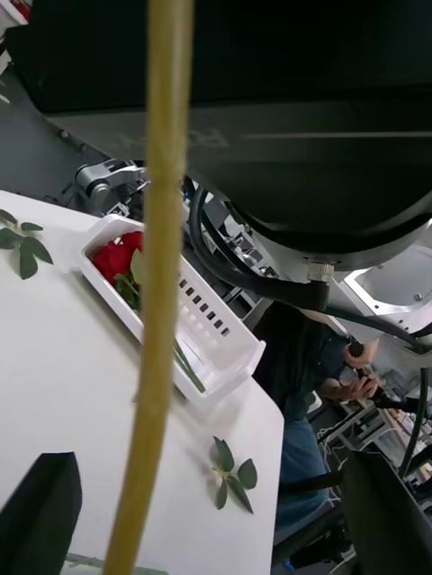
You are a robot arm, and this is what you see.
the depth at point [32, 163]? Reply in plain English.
Somewhere near 321 centimeters.
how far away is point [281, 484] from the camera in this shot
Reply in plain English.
Depth: 132 centimeters.
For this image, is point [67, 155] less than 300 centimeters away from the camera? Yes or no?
no
